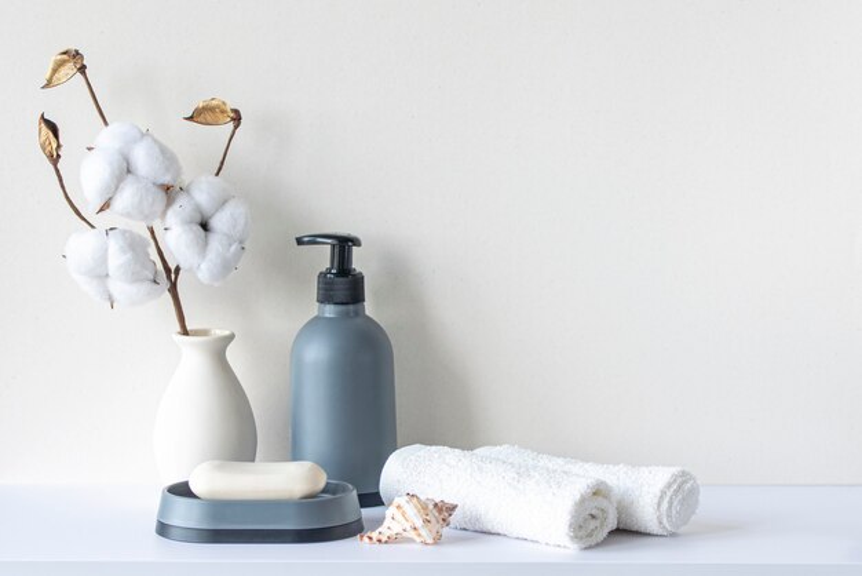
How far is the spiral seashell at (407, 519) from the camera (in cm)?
115.4
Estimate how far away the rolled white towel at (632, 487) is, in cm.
117.4
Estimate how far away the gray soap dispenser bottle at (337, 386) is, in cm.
126.9
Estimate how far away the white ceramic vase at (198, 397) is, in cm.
128.1
